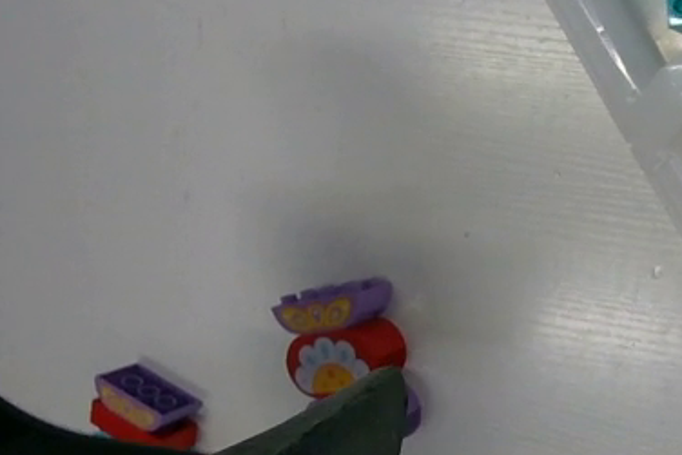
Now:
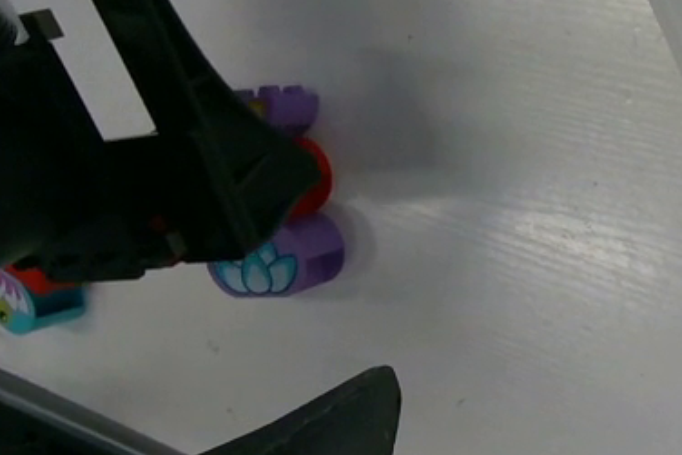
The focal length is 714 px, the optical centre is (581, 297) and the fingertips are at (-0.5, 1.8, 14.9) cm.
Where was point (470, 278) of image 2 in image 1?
[528, 425]
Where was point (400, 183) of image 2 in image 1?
[463, 348]
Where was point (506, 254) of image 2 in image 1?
[559, 403]
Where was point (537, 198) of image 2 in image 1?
[581, 355]
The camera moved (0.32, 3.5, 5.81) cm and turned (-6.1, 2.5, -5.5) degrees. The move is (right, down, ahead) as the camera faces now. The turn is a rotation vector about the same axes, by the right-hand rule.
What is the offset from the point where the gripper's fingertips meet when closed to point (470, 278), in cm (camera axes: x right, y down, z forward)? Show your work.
Match in image 1: (528, 425)
Lens distortion: small
Without the rotation = (528, 425) rotated by (6.1, -2.5, 5.5) degrees = (489, 341)
Parallax in y = 341 - 278 = 63 px
Pixels from centre = 341 - 297 = 44 px
Depth = (focal length * move down - pixels from centre * move ahead) / parallax = (714 * 3.5 - 44 * 5.81) / 63 = (2499 - 255.64) / 63 = 2243.36 / 63 = 35.6 cm
Right of the camera = (x - centre x) * depth / focal length = (470 - 581) * 35.6 / 714 = -5.5 cm
Down from the camera = (y - centre y) * depth / focal length = (278 - 297) * 35.6 / 714 = -0.9 cm
From the fingertips = (right, down, depth) - fingertips = (-5.5, -0.9, 35.6) - (-0.5, 1.8, 14.9) = (-5.0, -2.7, 20.7) cm
Between the fingers? no
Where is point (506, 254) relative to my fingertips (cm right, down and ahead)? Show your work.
Match in image 1: (559, 403)
Lens distortion: small
Without the rotation = (559, 403) rotated by (6.1, -2.5, 5.5) degrees = (522, 322)
Parallax in y = 322 - 254 = 68 px
Pixels from centre = 322 - 297 = 25 px
Depth = (focal length * move down - pixels from centre * move ahead) / parallax = (714 * 3.5 - 25 * 5.81) / 68 = (2499 - 145.25) / 68 = 2353.75 / 68 = 34.6 cm
Right of the camera = (x - centre x) * depth / focal length = (506 - 581) * 34.6 / 714 = -3.6 cm
Down from the camera = (y - centre y) * depth / focal length = (254 - 297) * 34.6 / 714 = -2.1 cm
From the fingertips = (right, down, depth) - fingertips = (-3.6, -2.1, 34.6) - (-0.5, 1.8, 14.9) = (-3.1, -3.9, 19.7) cm
Between the fingers? no
